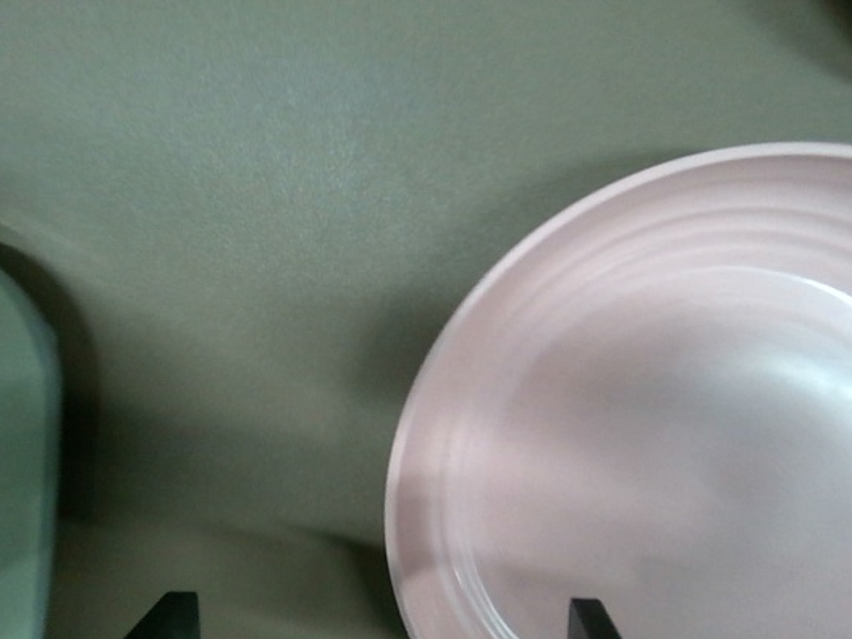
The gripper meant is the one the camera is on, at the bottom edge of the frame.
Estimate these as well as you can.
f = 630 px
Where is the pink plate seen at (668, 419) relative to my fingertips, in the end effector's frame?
right: 8.3 cm, up: 5.3 cm, forward: 2.6 cm
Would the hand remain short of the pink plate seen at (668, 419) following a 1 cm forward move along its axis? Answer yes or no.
yes
